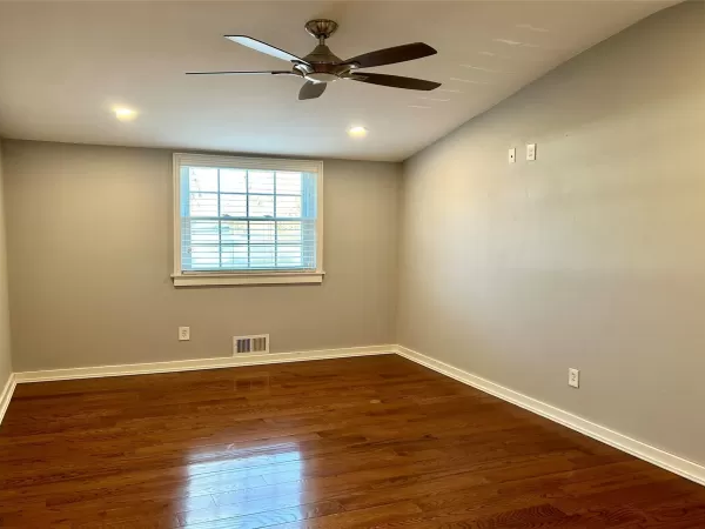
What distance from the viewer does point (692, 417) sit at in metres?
2.47

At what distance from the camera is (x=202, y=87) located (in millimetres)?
3212

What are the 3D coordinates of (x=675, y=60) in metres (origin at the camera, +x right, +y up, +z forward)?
(1.60, 1.01, 2.51)

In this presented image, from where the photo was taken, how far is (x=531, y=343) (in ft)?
11.6

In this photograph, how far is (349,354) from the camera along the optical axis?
5.38 meters

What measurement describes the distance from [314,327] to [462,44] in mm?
3281

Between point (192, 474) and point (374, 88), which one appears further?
point (374, 88)

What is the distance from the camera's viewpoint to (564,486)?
7.97 feet

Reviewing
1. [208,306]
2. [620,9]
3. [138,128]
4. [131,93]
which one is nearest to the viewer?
[620,9]

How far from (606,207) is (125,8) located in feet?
8.73

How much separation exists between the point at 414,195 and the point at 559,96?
83.1 inches

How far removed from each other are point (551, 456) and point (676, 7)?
2.37m

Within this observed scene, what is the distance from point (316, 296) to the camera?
525 centimetres

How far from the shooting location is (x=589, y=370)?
3.06m

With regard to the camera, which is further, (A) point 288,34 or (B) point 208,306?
(B) point 208,306

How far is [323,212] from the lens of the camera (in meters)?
5.22

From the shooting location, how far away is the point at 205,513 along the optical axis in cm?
221

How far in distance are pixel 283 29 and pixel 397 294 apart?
3.47 metres

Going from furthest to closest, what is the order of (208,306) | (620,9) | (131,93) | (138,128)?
1. (208,306)
2. (138,128)
3. (131,93)
4. (620,9)

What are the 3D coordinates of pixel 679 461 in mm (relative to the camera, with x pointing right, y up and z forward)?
(1637, -985, 2529)

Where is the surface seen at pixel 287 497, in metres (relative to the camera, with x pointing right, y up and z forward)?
(-0.30, -1.06, 2.34)

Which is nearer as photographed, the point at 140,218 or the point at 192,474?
the point at 192,474

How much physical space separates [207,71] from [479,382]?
2.99m
